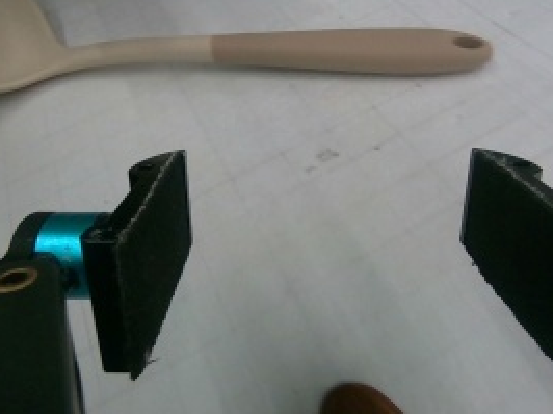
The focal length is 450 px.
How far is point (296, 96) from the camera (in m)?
0.216
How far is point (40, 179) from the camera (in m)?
0.213
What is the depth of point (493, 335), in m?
0.138
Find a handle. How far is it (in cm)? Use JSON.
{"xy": [404, 53], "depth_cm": 20.2}
